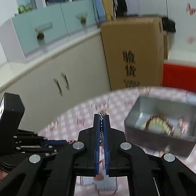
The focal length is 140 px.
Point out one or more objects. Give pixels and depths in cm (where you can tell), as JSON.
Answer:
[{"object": "tin", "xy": [164, 138], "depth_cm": 21.6}, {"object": "beaded bracelet", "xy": [157, 121]}]

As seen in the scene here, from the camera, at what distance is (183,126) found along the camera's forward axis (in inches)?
10.76

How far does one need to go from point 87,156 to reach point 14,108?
0.133 m

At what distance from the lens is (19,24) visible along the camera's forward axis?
610 mm

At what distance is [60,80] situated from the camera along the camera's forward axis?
2.752 feet

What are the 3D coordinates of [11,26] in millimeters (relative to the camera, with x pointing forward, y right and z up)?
(598, -492, 390)

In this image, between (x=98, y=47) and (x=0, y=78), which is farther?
(x=98, y=47)

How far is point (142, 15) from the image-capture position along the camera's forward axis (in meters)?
1.315

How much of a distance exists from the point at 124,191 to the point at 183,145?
0.131 m

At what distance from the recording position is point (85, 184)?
23.1 centimetres

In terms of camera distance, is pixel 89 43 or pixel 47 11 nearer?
pixel 47 11

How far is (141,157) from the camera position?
0.237 ft

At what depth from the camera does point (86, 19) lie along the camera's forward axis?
975 millimetres

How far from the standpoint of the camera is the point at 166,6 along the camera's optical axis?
111.4 cm

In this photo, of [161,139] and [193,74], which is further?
[193,74]

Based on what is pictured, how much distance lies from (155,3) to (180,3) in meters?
0.284

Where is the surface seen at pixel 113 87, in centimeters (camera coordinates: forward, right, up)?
(131.0, 14.6, 9.4)

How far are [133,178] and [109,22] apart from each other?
1.091m
